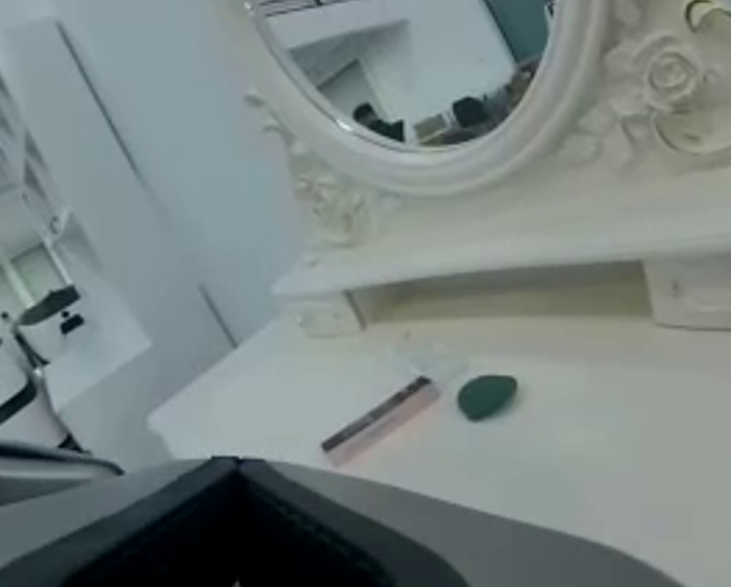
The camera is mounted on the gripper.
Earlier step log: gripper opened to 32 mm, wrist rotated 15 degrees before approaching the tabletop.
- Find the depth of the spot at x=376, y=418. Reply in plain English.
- Estimated at 16.5 inches.
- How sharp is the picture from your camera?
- Soft and slightly blurry
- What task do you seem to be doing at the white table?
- Possibly picking up or tidying small items
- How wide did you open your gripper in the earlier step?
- 32 mm
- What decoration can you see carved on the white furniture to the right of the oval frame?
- It has a raised rose with curling, leafy scrollwork.
